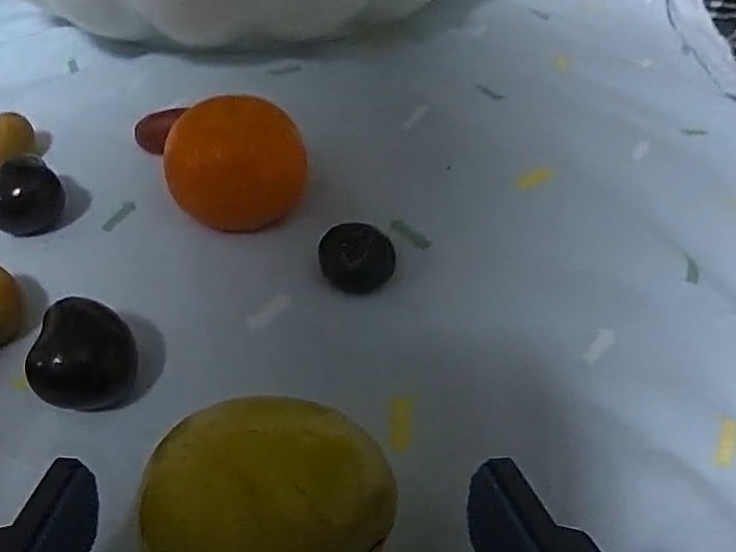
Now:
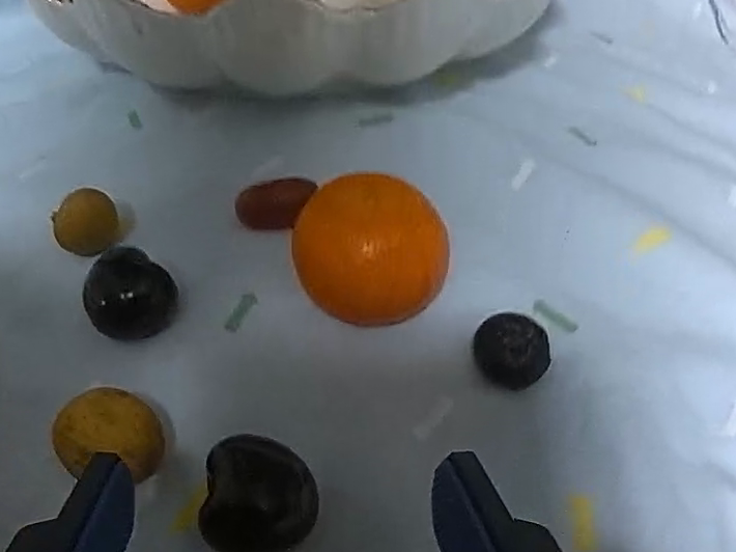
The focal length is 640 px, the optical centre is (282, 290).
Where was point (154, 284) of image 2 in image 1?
[44, 185]
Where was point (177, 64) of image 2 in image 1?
[104, 13]
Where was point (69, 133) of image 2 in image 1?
[15, 75]
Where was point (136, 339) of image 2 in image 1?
[25, 233]
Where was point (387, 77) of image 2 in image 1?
[294, 29]
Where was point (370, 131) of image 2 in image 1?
[278, 79]
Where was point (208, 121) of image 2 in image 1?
[135, 68]
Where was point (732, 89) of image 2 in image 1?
[668, 67]
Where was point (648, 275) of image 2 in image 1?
[524, 210]
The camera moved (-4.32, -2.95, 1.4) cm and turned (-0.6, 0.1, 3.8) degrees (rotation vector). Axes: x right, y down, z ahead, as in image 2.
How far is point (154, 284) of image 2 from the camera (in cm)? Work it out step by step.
Same point in image 1: (44, 185)
Lens distortion: too large to triangulate
Depth ≈ 17.8 cm
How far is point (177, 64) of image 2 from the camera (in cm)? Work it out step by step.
Same point in image 1: (104, 13)
Lens distortion: too large to triangulate
Depth ≈ 23.2 cm
